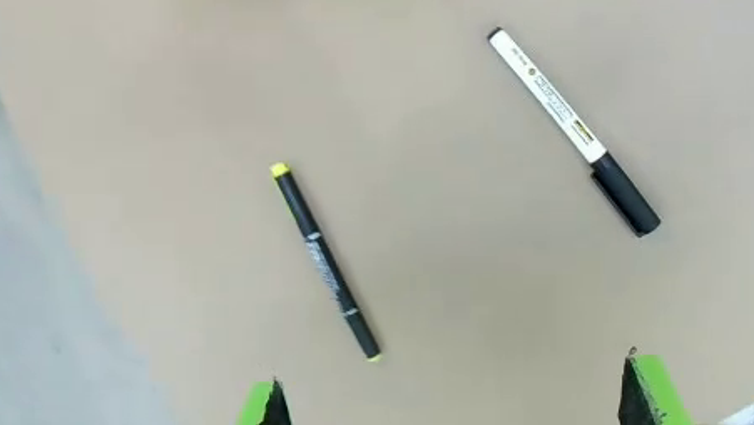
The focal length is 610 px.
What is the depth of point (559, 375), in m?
0.35
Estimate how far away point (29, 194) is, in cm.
151.4
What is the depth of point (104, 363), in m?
1.55
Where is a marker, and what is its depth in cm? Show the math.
Location: (607, 173)
Opposite edges: (494, 30), (651, 230)
Size in the image = sqrt((651 - 494)**2 + (230 - 30)**2) = 254 px
Real size ~ 13.7 cm
Distance = focal length * real size / size in the image = 610 * 13.7 / 254 = 32.9 cm
